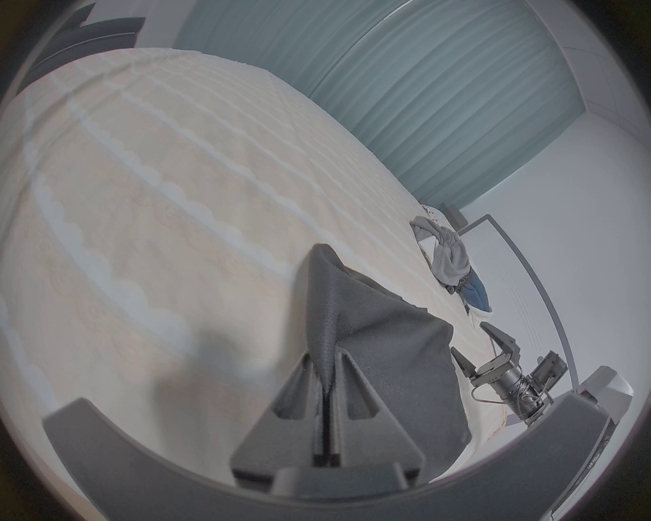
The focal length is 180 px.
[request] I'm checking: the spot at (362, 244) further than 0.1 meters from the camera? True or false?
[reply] True
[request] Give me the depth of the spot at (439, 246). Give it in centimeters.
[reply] 44.6 centimeters
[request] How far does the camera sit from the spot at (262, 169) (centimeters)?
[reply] 18.5 centimeters
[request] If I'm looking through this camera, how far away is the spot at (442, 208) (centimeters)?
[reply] 150.8 centimeters
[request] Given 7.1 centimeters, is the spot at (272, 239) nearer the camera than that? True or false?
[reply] False
